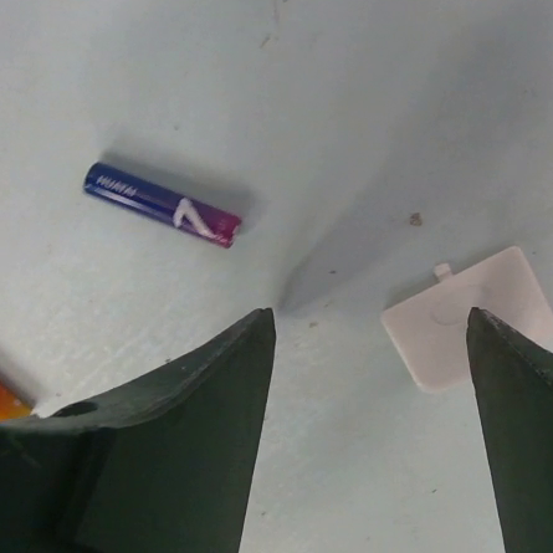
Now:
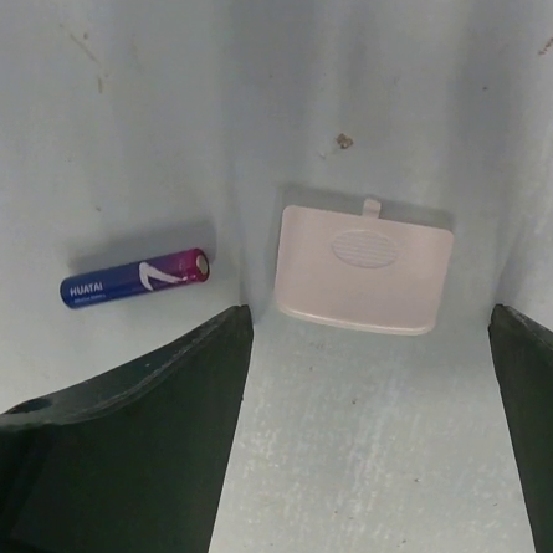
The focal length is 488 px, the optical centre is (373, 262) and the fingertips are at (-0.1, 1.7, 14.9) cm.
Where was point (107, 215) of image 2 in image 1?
[180, 137]
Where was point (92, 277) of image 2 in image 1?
[129, 180]
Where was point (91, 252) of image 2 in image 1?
[136, 155]
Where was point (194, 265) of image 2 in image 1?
[230, 231]
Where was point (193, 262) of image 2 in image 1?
[230, 228]
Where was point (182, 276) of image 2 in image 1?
[213, 233]
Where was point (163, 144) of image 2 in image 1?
[276, 122]
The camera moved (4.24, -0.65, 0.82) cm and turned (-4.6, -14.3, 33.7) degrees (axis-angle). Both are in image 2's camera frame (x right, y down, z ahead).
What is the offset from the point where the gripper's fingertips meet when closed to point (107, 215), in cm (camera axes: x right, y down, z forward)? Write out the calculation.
In image 1: (180, 137)
Lens distortion: small
Corrected for the turn = (180, 137) rotated by (4.6, 14.3, -33.7) degrees = (258, 196)
Parallax in x = 258 - 107 = 151 px
Pixels from centre = 258 - 373 = -115 px
Depth = (focal length * move right - pixels from centre * move ahead) / parallax = (488 * 4.24 - (-115) * 0.82) / 151 = (2069.12 - (-94.3)) / 151 = 2163.42 / 151 = 14.3 cm
Right of the camera = (x - centre x) * depth / focal length = (107 - 373) * 14.3 / 488 = -7.8 cm
Down from the camera = (y - centre y) * depth / focal length = (215 - 262) * 14.3 / 488 = -1.4 cm
From the fingertips = (right, down, depth) - fingertips = (-7.8, -1.4, 14.3) - (-0.1, 1.7, 14.9) = (-7.7, -3.1, -0.6) cm
Between the fingers? no
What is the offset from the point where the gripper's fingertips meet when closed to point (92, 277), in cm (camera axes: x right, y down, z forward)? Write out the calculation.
In image 1: (129, 180)
Lens distortion: small
Corrected for the turn = (129, 180) rotated by (4.6, 14.3, -33.7) degrees = (246, 255)
Parallax in x = 246 - 92 = 154 px
Pixels from centre = 246 - 373 = -127 px
Depth = (focal length * move right - pixels from centre * move ahead) / parallax = (488 * 4.24 - (-127) * 0.82) / 154 = (2069.12 - (-104.14)) / 154 = 2173.26 / 154 = 14.1 cm
Right of the camera = (x - centre x) * depth / focal length = (92 - 373) * 14.1 / 488 = -8.1 cm
Down from the camera = (y - centre y) * depth / focal length = (277 - 262) * 14.1 / 488 = 0.4 cm
From the fingertips = (right, down, depth) - fingertips = (-8.1, 0.4, 14.1) - (-0.1, 1.7, 14.9) = (-8.0, -1.3, -0.8) cm
Between the fingers? no
